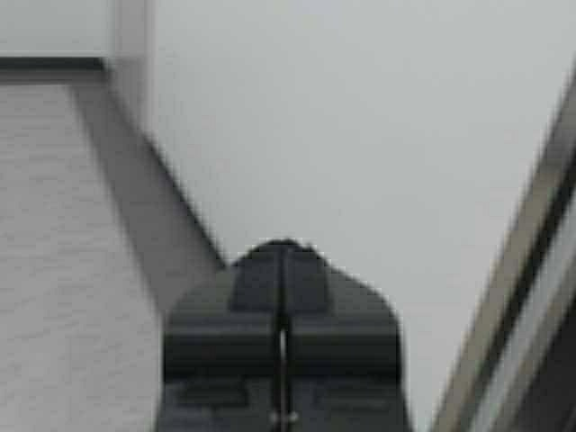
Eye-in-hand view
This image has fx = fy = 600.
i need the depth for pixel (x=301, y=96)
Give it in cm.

approx. 115.3 centimetres

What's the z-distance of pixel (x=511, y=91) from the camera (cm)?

approx. 70.0 centimetres

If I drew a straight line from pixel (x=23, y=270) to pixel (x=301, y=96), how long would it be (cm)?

approx. 89.3 centimetres

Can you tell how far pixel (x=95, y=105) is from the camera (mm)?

approx. 2557 millimetres

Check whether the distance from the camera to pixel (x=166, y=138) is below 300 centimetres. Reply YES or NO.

YES

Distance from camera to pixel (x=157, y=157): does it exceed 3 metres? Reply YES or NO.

NO

